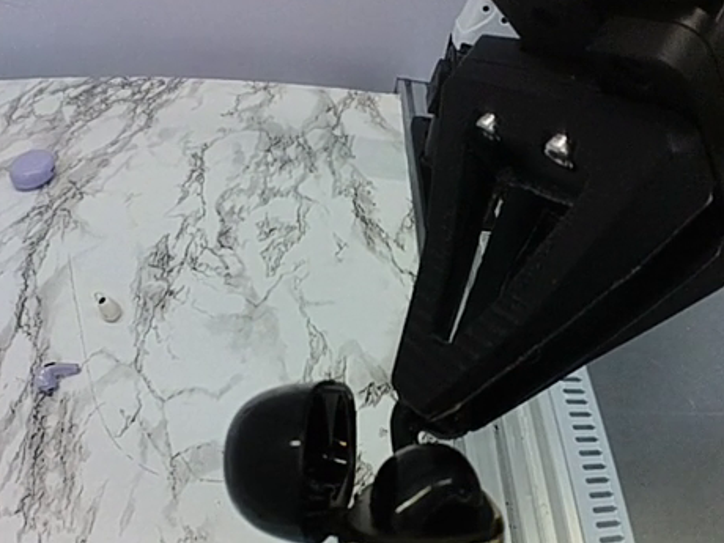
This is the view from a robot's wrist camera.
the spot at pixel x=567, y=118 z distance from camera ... 9.3 cm
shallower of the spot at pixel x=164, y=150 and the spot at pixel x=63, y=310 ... the spot at pixel x=63, y=310
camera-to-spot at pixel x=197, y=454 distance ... 29.8 cm
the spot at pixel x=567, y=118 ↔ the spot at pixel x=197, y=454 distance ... 28.4 cm
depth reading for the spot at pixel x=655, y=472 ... 32.1 cm
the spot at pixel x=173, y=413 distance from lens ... 31.6 cm
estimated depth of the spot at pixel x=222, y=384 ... 33.5 cm
